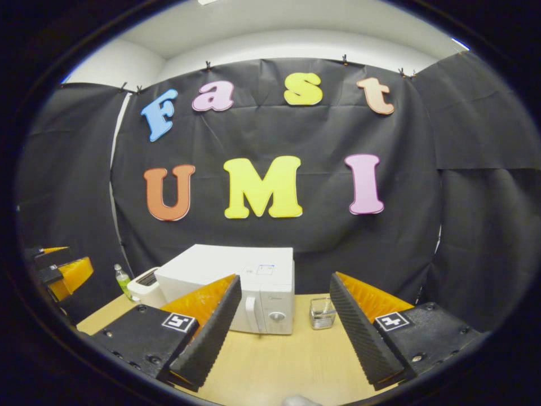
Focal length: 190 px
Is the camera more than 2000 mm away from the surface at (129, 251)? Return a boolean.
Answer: False
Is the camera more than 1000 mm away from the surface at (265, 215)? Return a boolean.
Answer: False
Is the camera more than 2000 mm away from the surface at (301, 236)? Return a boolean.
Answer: False
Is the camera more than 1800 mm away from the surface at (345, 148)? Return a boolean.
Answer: False
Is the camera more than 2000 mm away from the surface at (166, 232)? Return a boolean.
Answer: False
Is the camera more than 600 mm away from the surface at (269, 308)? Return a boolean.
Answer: False
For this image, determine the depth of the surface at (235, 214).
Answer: Around 821 mm.
